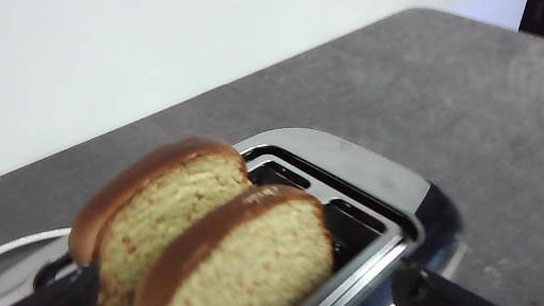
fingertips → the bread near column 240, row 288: 3 in.
